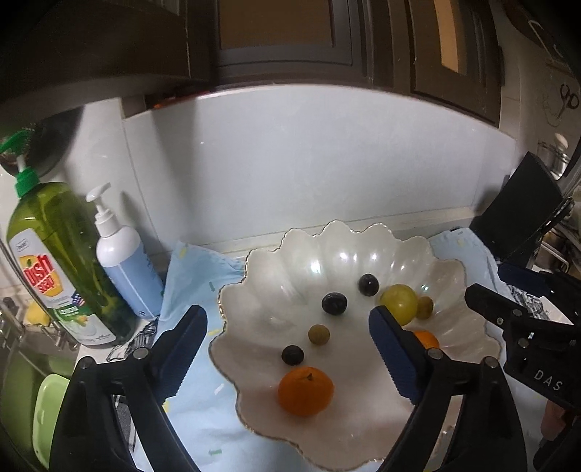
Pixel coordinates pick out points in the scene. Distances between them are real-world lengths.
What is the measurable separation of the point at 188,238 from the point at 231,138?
14.2 cm

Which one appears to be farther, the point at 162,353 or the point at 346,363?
the point at 346,363

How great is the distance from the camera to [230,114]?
0.201 meters

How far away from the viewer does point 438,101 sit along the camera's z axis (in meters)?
0.280

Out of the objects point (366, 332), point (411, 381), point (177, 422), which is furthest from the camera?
point (366, 332)

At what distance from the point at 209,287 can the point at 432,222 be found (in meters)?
0.390

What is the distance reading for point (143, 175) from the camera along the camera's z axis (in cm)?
21.3

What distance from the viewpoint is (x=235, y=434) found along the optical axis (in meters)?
0.148

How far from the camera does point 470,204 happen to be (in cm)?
36.3

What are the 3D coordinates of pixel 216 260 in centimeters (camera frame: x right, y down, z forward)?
(-9.3, 1.7, 28.1)

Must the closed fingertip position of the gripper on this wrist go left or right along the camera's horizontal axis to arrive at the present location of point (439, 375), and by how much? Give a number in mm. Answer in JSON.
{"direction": "right", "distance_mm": 54}

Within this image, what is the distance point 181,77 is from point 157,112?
0.057m

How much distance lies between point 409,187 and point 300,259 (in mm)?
209

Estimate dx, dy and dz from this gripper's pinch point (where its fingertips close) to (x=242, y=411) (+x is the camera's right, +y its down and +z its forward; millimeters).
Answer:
(-30, 78, -10)

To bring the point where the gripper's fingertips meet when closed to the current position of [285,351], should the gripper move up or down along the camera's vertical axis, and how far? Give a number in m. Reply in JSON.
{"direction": "down", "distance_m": 0.069}

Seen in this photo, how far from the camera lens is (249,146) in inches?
8.96

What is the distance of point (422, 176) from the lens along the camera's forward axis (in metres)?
0.299

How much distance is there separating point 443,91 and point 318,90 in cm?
29.6

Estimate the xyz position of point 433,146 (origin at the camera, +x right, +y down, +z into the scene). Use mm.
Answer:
(227, -157, 268)

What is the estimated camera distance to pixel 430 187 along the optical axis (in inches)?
12.41

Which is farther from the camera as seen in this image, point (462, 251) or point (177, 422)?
point (462, 251)

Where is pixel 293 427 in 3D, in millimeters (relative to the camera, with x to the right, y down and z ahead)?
(4, 137, 129)

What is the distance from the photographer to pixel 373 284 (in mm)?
263

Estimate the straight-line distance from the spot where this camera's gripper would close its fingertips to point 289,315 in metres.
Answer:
0.132

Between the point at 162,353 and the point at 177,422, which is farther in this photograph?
the point at 177,422

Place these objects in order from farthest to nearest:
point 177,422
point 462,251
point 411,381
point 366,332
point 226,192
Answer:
point 462,251, point 226,192, point 366,332, point 177,422, point 411,381

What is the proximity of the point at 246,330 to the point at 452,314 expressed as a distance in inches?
9.26
